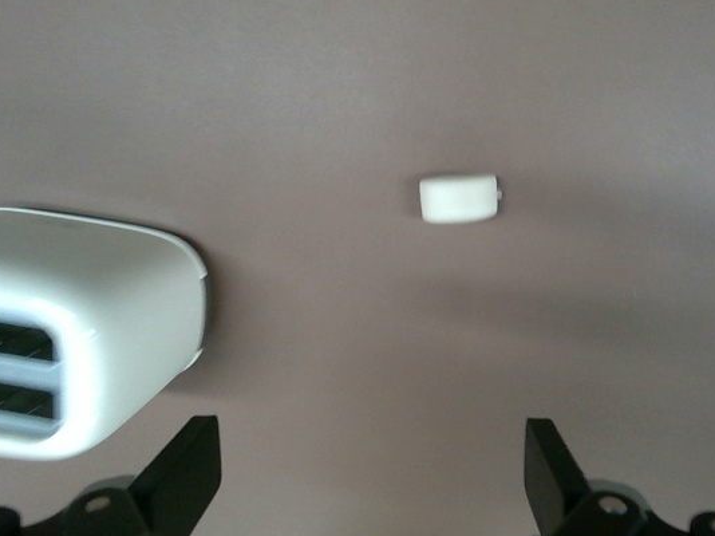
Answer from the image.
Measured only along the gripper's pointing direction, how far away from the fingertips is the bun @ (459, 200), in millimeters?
about 251 millimeters
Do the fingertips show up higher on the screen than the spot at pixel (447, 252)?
no
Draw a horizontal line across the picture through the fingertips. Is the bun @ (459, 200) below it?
no
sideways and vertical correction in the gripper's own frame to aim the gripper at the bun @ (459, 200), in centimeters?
5.3 centimeters to the right, 8.1 centimeters up
